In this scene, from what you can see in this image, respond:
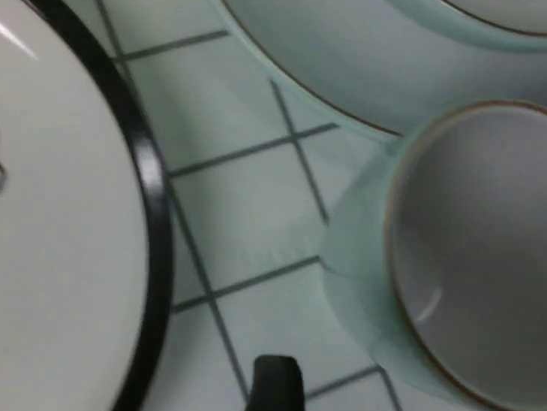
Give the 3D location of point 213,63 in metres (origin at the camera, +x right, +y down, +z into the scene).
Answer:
(-0.020, -0.047, 0.226)

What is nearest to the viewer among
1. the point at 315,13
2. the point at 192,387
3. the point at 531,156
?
the point at 531,156

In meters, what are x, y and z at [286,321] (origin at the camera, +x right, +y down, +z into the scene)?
(0.004, 0.037, 0.219)

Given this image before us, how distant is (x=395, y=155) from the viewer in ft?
0.540

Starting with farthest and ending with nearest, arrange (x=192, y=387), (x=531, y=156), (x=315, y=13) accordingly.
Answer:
(x=315, y=13), (x=192, y=387), (x=531, y=156)

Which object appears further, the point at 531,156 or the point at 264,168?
the point at 264,168

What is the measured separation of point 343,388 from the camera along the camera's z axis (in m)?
0.221

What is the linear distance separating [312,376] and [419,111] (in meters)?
0.094

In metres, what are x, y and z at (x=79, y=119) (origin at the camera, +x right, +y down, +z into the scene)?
(-0.055, -0.025, 0.191)

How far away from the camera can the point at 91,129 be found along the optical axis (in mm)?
191

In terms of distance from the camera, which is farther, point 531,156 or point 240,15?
point 240,15

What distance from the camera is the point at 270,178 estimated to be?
22.5 centimetres

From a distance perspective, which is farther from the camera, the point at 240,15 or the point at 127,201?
the point at 240,15

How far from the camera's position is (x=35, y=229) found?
191 mm

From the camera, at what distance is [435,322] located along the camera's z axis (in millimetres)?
213

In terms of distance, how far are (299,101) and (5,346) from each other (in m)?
0.123

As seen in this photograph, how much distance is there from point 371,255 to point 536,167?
0.053 m

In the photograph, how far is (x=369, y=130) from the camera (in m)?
0.216

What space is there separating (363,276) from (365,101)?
7.5 cm

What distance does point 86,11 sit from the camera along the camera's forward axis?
0.215 meters

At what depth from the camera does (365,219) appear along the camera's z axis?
16.6 centimetres

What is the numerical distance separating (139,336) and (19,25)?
9.3 cm
